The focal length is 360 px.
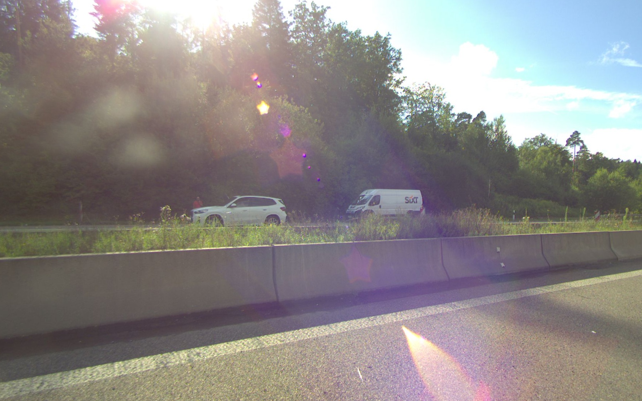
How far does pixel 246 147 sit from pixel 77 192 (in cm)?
1057

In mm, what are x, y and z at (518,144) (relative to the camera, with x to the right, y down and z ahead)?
(43635, -11852, 77201)

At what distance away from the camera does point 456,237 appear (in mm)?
7209

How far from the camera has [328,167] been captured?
30.2 m

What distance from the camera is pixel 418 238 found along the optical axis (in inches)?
265

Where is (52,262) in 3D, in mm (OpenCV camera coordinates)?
(-2953, 652, 4020)

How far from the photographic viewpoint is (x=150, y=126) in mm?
25149

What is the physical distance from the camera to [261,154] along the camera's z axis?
86.8ft

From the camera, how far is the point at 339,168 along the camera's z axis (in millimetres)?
30523

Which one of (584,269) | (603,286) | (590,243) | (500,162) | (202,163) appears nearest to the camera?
(603,286)

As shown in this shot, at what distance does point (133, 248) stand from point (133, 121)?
26517mm

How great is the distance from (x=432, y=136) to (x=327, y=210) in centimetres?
4463

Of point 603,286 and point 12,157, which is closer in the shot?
point 603,286

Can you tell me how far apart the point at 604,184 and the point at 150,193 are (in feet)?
206

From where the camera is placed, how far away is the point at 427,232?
7.33 m

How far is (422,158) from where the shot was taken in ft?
125

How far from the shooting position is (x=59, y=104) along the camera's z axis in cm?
2314

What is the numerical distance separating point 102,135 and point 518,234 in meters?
25.2

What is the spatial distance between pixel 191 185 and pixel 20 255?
24.6 metres

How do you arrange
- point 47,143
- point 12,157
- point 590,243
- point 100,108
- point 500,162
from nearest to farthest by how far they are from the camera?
point 590,243, point 12,157, point 47,143, point 100,108, point 500,162

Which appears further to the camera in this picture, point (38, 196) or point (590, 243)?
point (38, 196)

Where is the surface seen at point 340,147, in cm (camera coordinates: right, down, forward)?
(182, -469, 3300)
